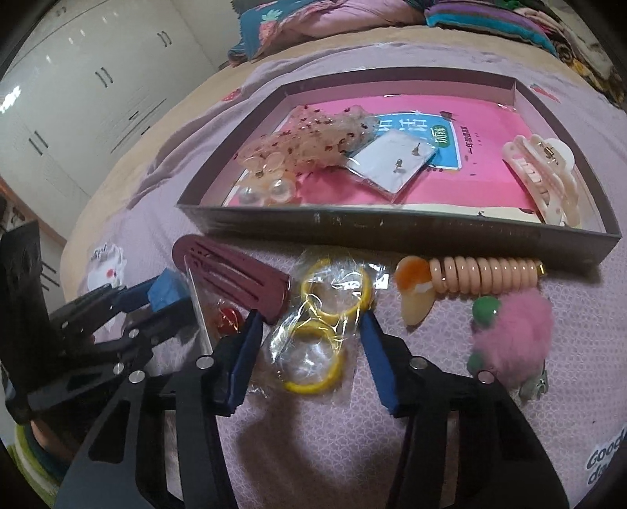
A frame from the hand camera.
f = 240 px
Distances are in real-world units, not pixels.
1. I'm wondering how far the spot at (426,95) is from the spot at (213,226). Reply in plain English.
I get 26.6 centimeters.
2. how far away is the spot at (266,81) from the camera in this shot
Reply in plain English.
Approximately 39.1 centimeters.
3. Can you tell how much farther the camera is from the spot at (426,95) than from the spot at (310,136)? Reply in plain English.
About 4.5 centimeters further away.
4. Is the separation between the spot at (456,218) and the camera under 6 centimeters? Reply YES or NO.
NO.
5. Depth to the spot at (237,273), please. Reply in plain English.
That's 14.1 centimeters.
